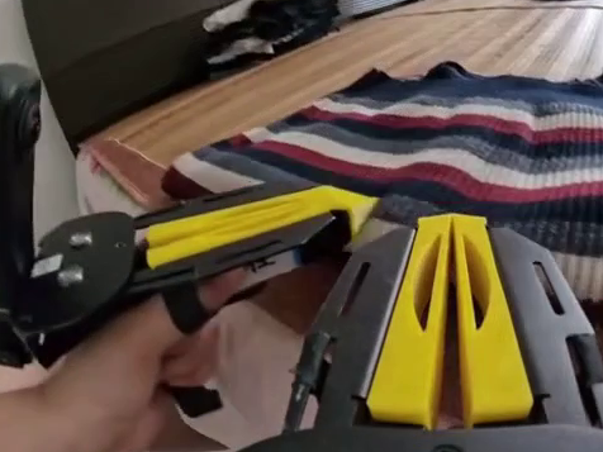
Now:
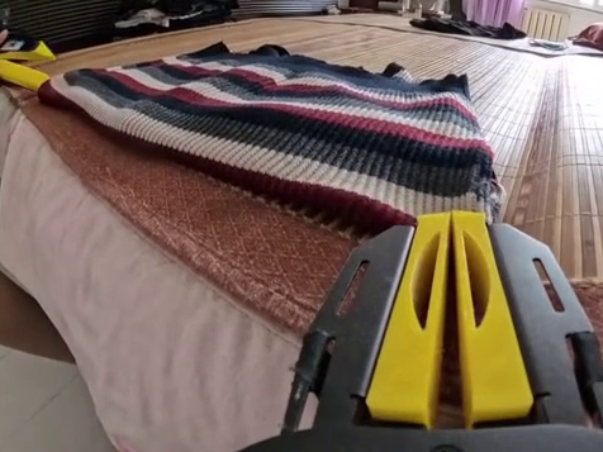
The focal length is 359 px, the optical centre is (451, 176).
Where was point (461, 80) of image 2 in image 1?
out of view
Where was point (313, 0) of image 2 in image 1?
out of view
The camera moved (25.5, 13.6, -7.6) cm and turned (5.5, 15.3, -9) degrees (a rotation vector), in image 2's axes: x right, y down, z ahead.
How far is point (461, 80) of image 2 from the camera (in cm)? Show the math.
Match in image 1: out of view, so can't triangulate
Depth ≈ 61.0 cm
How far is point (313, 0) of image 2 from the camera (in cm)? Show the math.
Match in image 1: out of view, so can't triangulate
Depth ≈ 267.3 cm
